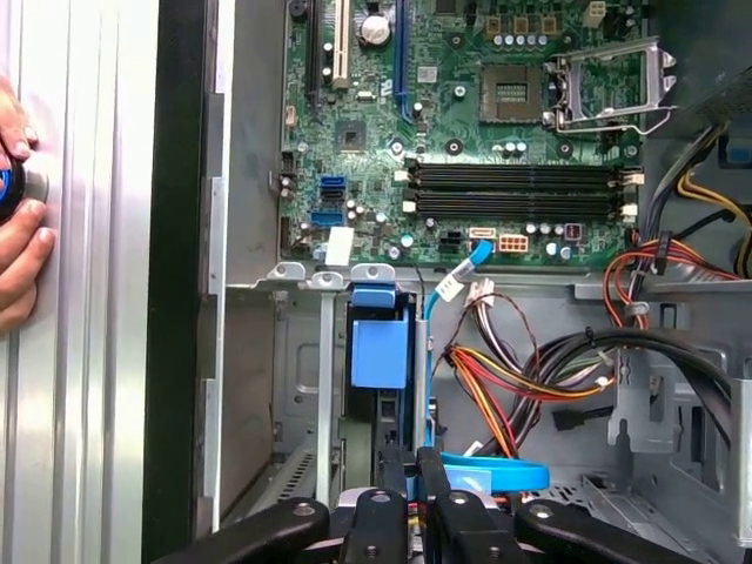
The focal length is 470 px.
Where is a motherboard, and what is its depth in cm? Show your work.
Location: (450, 123)
Endpoints: (283, 130), (641, 135)
Size in pixels = √((641 - 283)² + (135 - 130)²) = 358 px
True size ≈ 24.6 cm
Distance = focal length · true size / size in pixels = 470 · 24.6 / 358 = 32.3 cm
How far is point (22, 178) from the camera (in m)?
0.338
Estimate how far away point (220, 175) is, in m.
0.176
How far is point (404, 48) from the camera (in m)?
0.316
